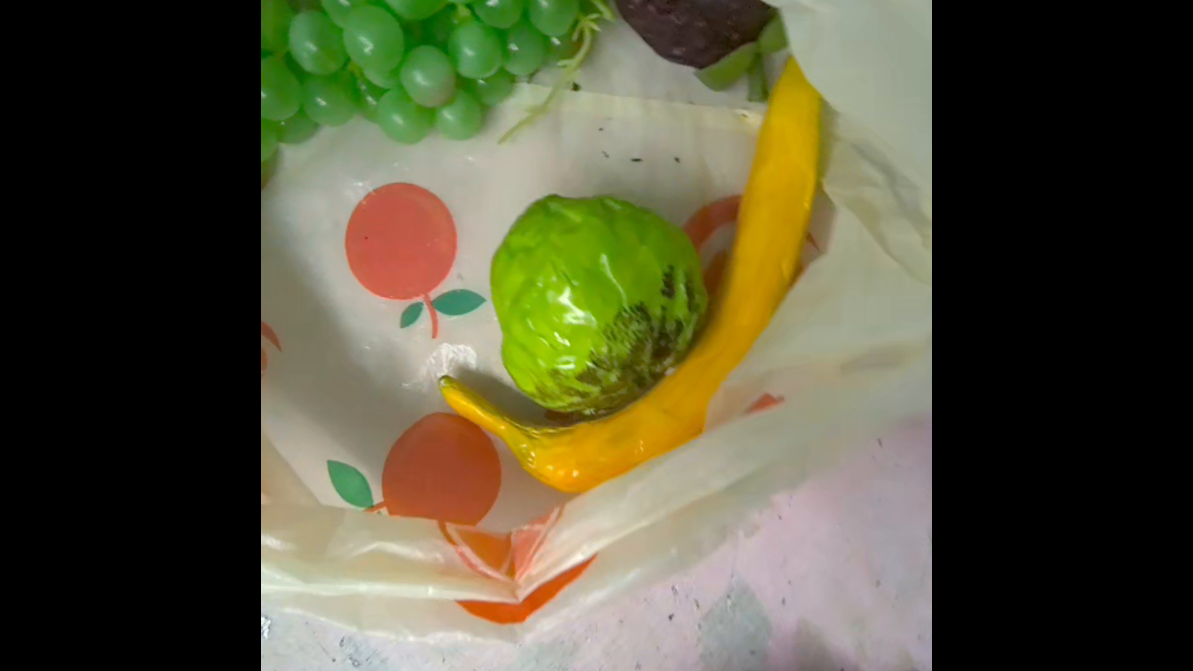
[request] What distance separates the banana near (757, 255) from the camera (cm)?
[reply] 21.9
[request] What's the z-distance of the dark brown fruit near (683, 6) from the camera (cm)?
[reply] 20.5
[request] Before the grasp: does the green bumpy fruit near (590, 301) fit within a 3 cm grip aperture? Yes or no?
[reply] no
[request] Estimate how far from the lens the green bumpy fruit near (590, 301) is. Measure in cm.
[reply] 17.7
